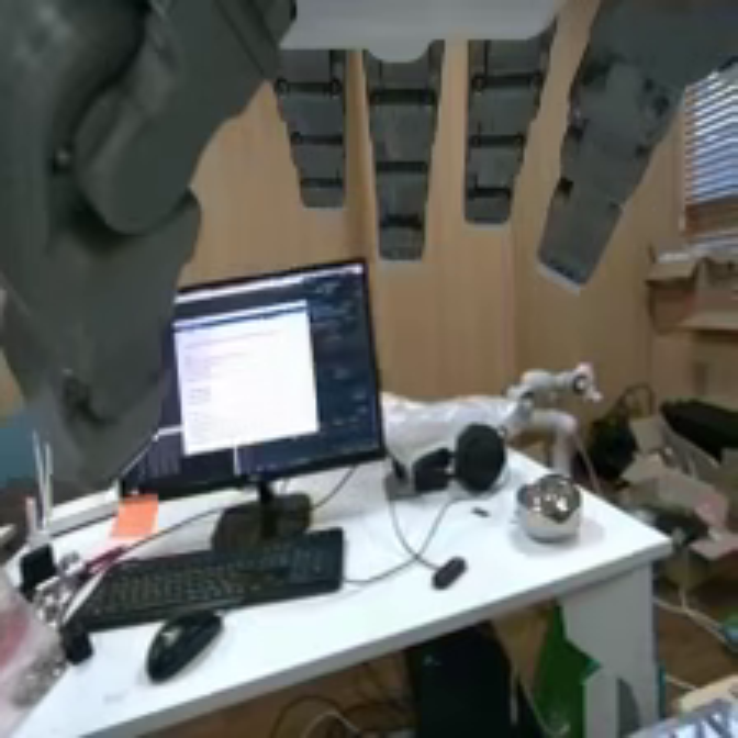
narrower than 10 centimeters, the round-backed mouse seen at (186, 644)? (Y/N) Y
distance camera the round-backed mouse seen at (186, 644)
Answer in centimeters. The range from the camera to the round-backed mouse seen at (186, 644) is 61.6 centimeters.
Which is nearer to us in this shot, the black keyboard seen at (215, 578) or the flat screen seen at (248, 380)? Comparing the black keyboard seen at (215, 578) with the flat screen seen at (248, 380), the nearer to the camera is the black keyboard.
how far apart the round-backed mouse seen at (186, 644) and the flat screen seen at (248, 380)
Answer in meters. From the round-backed mouse seen at (186, 644) to the flat screen seen at (248, 380) it is 0.416 meters.
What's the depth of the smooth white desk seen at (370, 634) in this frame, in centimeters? The smooth white desk seen at (370, 634) lies at roughly 62.2 centimeters from the camera.
